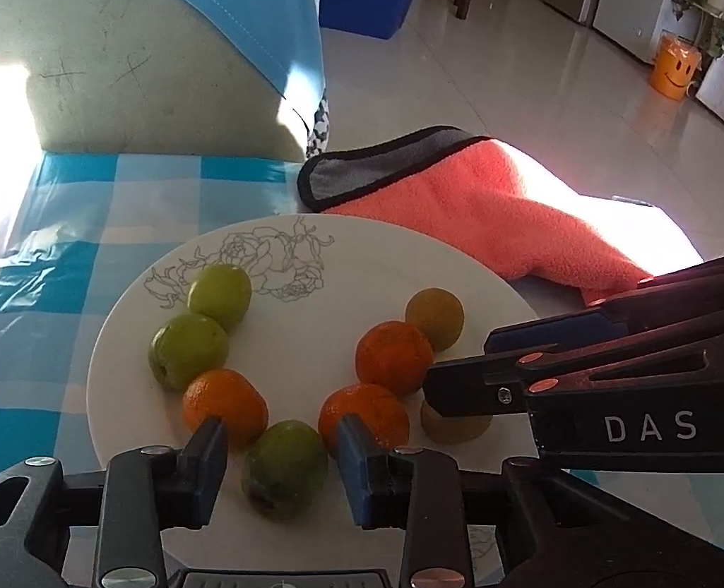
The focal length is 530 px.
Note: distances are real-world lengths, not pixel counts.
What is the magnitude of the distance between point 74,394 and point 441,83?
1.445 m

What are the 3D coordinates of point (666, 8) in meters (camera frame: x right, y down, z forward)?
(1.538, -1.364, 1.976)

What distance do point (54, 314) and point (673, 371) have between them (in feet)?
0.820

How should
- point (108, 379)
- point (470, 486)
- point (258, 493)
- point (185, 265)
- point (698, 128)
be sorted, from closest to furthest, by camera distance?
point (470, 486) → point (258, 493) → point (108, 379) → point (185, 265) → point (698, 128)

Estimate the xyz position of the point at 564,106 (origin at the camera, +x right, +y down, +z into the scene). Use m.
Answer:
(0.666, -0.594, 1.539)

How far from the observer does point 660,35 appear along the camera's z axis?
6.854ft

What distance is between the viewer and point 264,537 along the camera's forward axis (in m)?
0.159

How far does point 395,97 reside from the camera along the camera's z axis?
4.240 ft

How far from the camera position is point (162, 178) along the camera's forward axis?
314mm

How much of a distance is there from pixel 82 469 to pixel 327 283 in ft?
0.478

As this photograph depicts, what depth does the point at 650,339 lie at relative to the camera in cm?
11.5

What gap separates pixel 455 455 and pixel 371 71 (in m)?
1.392

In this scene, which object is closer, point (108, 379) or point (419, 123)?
point (108, 379)

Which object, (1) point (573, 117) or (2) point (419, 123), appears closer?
(2) point (419, 123)

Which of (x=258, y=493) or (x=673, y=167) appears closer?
(x=258, y=493)

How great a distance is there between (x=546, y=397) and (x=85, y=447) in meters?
0.166

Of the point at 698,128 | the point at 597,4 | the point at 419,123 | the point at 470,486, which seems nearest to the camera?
the point at 470,486

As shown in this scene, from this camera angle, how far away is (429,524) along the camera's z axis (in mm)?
77

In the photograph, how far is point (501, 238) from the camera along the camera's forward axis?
300 millimetres

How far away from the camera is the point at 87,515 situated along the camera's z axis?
0.276 feet

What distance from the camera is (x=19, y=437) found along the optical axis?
17.4 centimetres

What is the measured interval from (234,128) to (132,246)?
0.114 metres

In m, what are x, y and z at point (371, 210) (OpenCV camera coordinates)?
(0.006, -0.049, 0.308)
